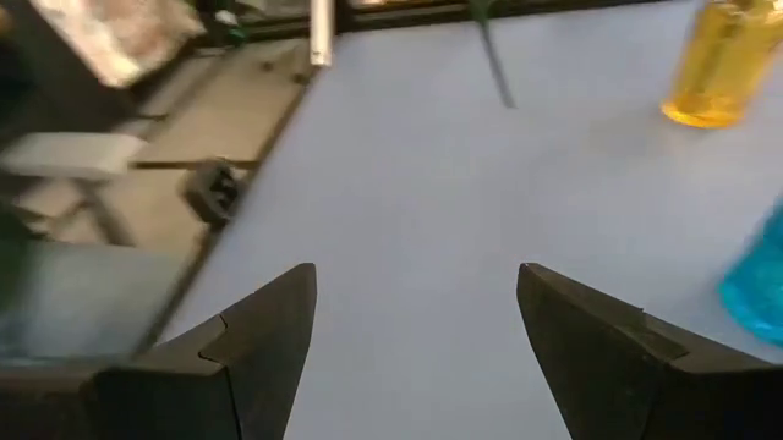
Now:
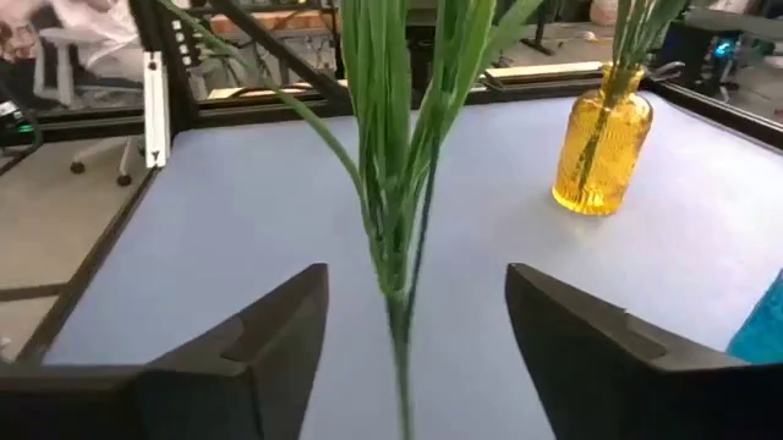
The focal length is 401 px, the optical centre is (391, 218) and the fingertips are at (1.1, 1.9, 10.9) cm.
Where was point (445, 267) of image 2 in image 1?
[524, 180]
